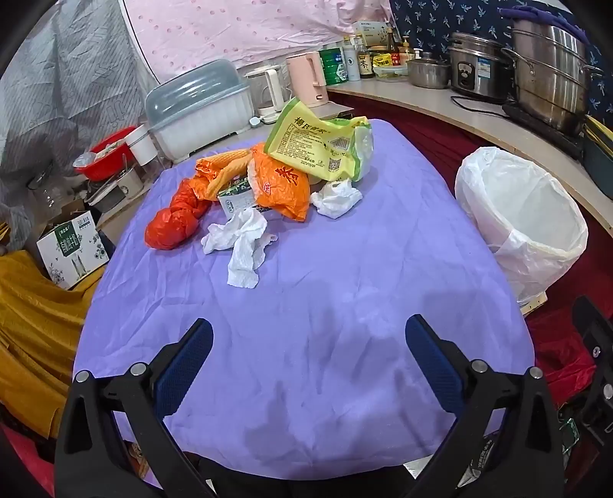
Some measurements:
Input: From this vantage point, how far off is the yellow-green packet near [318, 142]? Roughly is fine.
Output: 31 cm.
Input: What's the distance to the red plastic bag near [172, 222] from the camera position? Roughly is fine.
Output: 30 cm.
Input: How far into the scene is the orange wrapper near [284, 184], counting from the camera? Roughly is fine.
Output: 30 cm.
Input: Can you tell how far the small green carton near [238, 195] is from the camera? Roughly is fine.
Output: 34 cm.
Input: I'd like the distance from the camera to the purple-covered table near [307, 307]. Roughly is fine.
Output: 25 cm.
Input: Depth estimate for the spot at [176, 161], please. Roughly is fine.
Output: 76 cm.
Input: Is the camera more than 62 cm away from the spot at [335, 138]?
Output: No.
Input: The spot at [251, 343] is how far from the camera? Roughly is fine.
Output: 23 cm.
